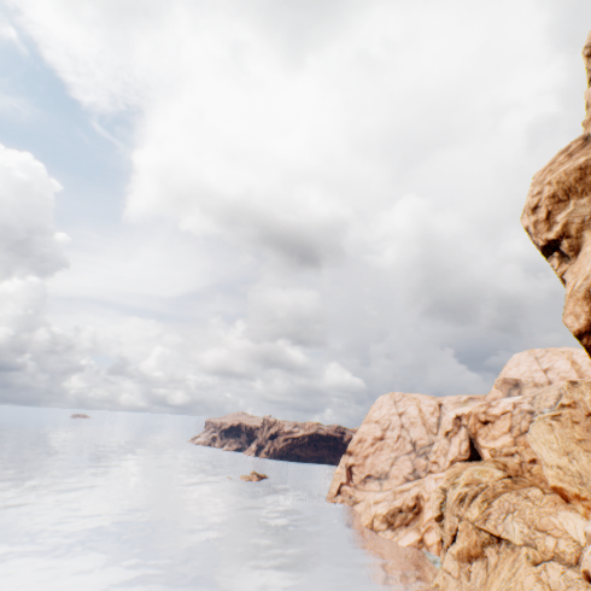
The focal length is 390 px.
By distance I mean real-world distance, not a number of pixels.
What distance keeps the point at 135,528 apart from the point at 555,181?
271 ft

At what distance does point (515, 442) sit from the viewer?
72.3 m

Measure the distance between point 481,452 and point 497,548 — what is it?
24715 millimetres

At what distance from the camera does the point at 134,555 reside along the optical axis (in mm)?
59669

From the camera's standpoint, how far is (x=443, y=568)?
5706 cm

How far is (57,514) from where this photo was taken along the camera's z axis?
75581mm

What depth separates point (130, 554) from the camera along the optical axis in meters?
60.0

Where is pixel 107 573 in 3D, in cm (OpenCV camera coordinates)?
(-2491, 3650, 5337)

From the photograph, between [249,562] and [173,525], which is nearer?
[249,562]

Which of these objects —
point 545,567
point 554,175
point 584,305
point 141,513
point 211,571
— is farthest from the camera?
point 141,513

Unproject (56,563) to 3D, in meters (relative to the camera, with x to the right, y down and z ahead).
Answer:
(-32.89, 36.46, 55.04)

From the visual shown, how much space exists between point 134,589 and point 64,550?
1758 cm

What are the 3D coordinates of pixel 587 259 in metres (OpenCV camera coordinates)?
(6.40, -0.82, 8.51)

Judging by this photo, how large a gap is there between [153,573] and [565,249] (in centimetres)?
6401

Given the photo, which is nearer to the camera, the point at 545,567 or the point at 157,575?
the point at 545,567

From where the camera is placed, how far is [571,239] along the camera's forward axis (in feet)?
34.0

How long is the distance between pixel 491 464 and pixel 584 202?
222 feet

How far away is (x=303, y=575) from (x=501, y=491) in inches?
1229

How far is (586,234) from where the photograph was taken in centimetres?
993

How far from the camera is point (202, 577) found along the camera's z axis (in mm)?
54226

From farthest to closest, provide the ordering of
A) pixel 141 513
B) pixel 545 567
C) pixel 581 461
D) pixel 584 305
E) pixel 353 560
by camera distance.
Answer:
pixel 141 513 → pixel 353 560 → pixel 581 461 → pixel 545 567 → pixel 584 305

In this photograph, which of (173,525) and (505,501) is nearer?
(505,501)

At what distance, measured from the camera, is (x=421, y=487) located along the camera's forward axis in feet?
264
